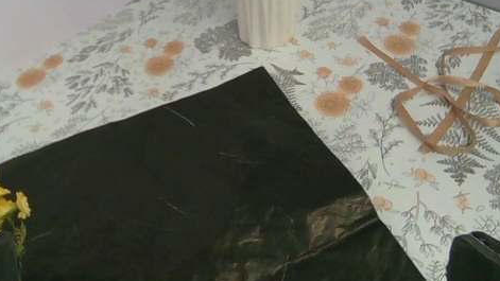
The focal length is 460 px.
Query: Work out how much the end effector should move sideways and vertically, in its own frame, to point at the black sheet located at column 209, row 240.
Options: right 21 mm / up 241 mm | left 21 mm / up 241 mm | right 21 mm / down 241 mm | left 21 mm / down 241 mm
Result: left 21 mm / down 241 mm
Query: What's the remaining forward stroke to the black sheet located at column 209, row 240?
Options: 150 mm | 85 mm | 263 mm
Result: 263 mm
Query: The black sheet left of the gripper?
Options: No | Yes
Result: Yes
